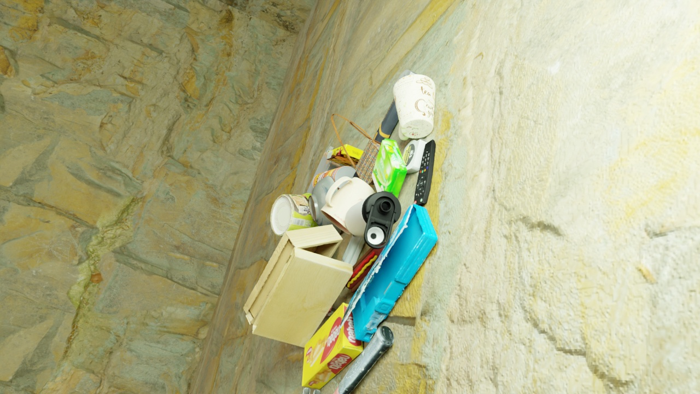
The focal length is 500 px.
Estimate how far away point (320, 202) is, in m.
1.206
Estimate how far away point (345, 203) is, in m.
1.022
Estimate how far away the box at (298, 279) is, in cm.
103.0
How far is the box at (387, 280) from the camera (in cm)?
84.5
